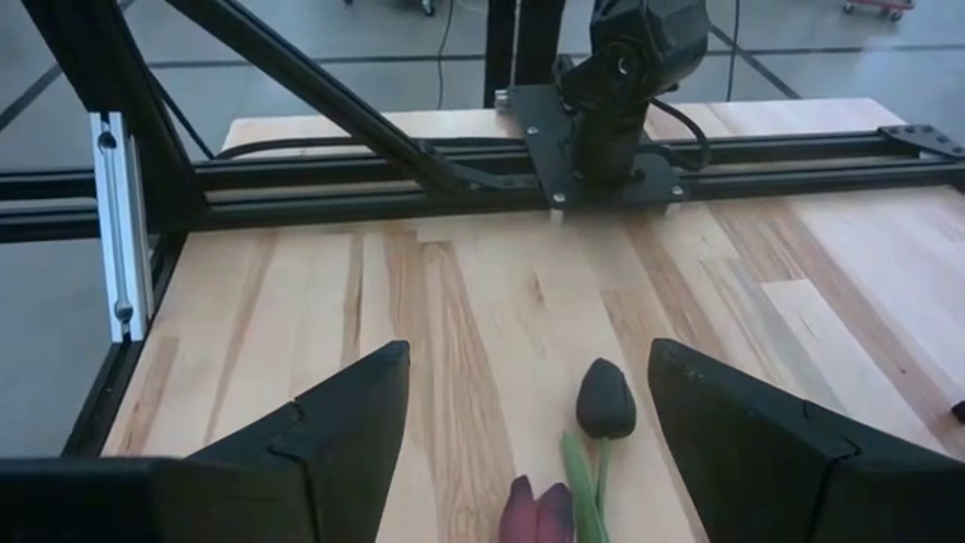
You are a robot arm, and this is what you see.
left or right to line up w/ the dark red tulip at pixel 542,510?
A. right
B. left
A
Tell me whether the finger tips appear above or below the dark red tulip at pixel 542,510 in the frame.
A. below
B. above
B
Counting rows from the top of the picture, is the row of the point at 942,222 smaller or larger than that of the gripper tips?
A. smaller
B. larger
A
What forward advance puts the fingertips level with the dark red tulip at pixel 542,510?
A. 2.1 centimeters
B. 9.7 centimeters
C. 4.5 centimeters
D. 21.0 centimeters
B
